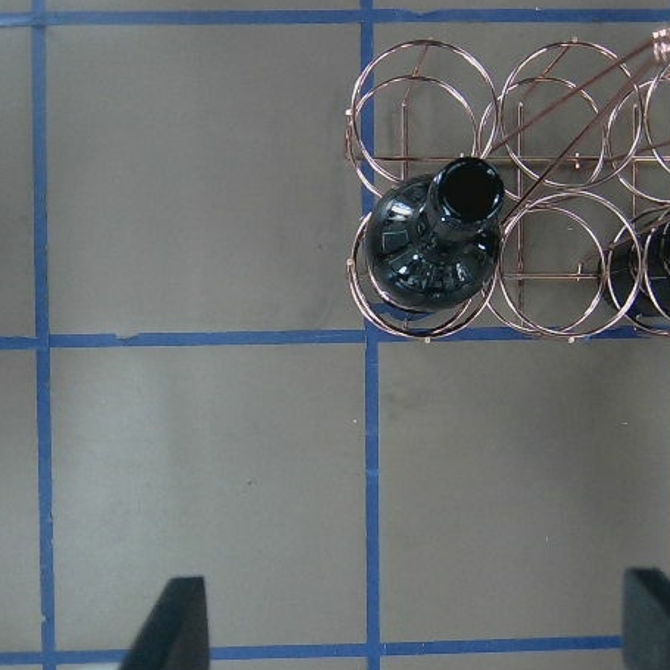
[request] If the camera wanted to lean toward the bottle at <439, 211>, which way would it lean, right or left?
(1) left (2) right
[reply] 2
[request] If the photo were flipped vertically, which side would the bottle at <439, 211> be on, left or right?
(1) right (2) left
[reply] 1
